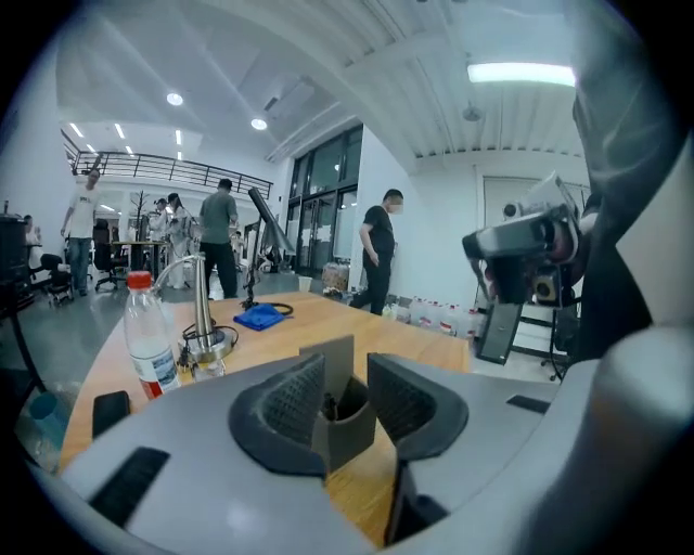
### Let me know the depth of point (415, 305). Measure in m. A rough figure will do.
Point (415, 305) has a depth from the camera of 2.6 meters.

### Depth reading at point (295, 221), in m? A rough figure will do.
Point (295, 221) has a depth from the camera of 5.2 meters.

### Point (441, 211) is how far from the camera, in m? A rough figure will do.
Point (441, 211) appears at a camera distance of 2.4 meters.

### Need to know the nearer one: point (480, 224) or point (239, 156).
Out of point (480, 224) and point (239, 156), closest to the camera is point (480, 224).

